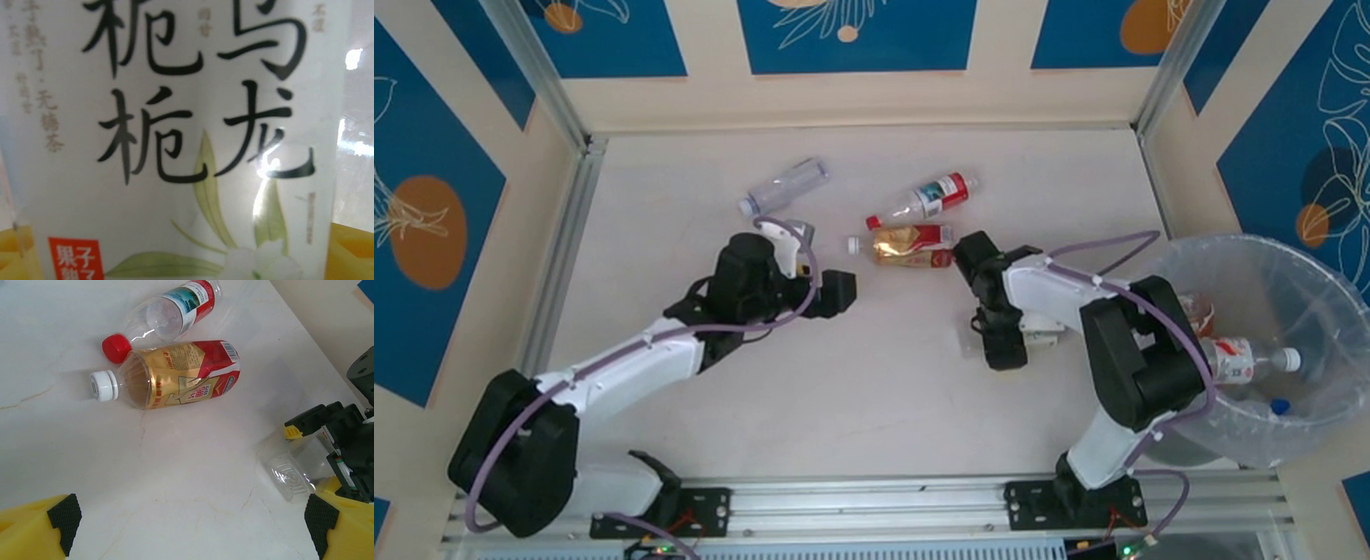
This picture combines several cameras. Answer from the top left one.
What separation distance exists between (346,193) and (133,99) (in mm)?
88

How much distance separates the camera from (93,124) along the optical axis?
35mm

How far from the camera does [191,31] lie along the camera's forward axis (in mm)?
32

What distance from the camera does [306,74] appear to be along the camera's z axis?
3.3cm

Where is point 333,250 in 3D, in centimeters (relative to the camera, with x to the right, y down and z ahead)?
(4.1, 3.1, 6.4)

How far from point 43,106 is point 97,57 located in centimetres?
1.3

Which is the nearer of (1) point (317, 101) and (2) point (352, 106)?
(1) point (317, 101)

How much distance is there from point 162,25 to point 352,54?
72 mm

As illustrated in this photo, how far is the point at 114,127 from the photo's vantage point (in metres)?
0.03

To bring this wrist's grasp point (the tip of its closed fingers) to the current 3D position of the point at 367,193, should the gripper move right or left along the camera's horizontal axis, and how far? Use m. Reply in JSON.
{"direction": "right", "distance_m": 0.065}

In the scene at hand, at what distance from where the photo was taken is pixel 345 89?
76mm

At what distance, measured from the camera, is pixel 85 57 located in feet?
0.11

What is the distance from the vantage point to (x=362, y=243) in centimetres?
7.0

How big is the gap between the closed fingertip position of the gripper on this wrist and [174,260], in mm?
56

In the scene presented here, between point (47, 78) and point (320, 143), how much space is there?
44mm

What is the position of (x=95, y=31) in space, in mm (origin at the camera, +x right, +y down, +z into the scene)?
(-13, -16, 33)

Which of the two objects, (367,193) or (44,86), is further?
(367,193)

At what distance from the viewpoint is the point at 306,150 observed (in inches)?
1.45

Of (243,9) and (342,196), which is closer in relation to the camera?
(243,9)

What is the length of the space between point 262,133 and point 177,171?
1.4 cm

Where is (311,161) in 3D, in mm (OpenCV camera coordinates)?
(21, 3, 38)

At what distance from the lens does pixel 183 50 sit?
0.108ft

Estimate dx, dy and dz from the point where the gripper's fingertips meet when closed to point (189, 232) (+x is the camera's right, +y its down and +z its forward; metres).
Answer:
(-0.001, -0.018, -0.056)
